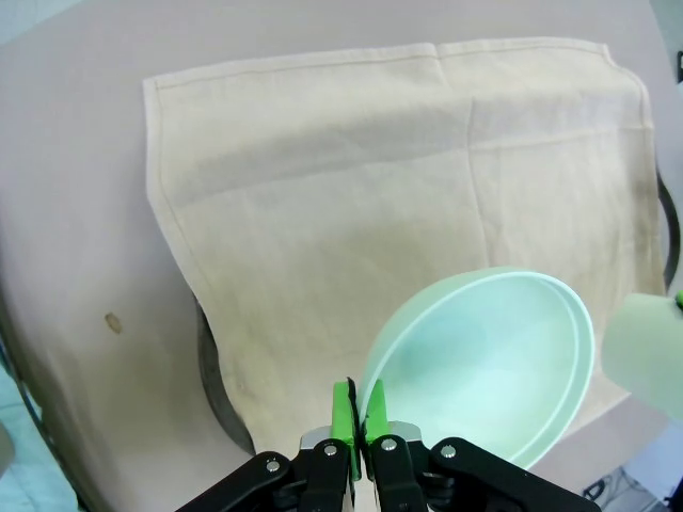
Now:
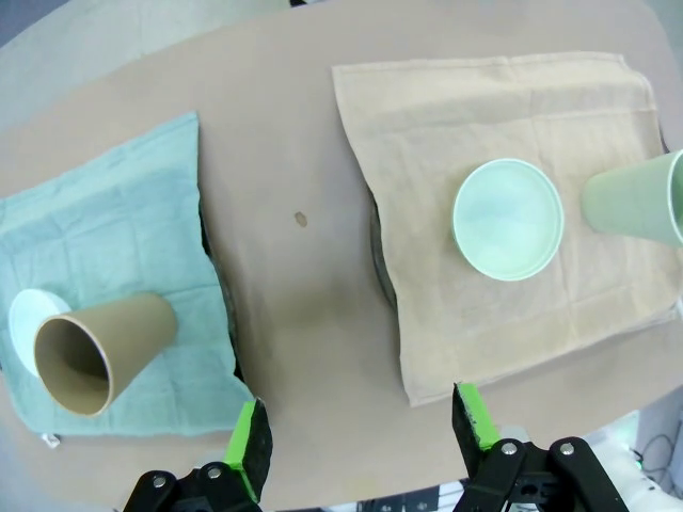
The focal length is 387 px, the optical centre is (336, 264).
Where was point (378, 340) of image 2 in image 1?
hidden
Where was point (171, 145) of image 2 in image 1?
out of view
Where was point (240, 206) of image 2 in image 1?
[38, 305]
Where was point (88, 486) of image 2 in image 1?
out of view
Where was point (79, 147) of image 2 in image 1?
out of view
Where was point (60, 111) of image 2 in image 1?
out of view
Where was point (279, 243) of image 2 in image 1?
[94, 354]
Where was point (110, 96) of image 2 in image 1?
out of view
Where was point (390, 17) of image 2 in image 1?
out of view
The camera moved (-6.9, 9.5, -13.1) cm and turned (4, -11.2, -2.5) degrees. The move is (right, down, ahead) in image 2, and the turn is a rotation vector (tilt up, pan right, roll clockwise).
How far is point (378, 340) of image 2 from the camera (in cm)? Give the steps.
Same point in image 1: hidden, so can't triangulate
Depth by eye ~ 41.0 cm
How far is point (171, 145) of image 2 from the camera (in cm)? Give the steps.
Same point in image 1: out of view, so can't triangulate
Depth by eye ~ 34.6 cm
